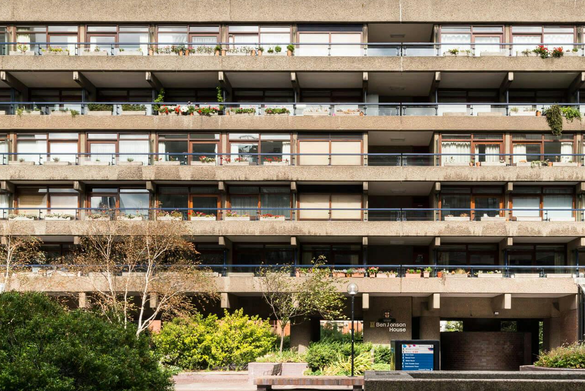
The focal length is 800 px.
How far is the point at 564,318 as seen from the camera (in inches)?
1491

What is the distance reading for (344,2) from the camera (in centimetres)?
4101

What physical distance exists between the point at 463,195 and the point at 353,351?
12625 millimetres

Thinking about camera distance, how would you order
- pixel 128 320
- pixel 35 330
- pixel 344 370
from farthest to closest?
pixel 128 320, pixel 344 370, pixel 35 330

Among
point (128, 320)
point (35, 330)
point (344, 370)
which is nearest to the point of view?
point (35, 330)

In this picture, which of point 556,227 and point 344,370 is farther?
point 556,227

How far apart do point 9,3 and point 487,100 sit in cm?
2501

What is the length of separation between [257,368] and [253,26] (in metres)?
19.6

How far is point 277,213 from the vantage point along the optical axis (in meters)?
40.4

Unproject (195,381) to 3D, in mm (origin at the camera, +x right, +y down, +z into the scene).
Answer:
(-3458, 6713, 29414)

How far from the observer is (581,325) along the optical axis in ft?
116

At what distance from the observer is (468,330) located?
4377 centimetres

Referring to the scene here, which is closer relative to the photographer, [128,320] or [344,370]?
[344,370]

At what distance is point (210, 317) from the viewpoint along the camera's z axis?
34432 mm

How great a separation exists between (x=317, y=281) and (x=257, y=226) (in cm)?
528

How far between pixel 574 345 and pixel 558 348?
338 cm

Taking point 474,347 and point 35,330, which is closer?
point 35,330

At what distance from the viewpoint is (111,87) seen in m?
44.0

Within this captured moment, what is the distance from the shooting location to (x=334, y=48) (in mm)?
41323

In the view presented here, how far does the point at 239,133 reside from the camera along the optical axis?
4144 cm

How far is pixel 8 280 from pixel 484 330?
2420 centimetres

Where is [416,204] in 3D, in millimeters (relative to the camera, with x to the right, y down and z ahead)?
(6526, 458, 41955)

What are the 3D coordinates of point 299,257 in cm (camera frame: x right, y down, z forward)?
(38, 314, 4115)
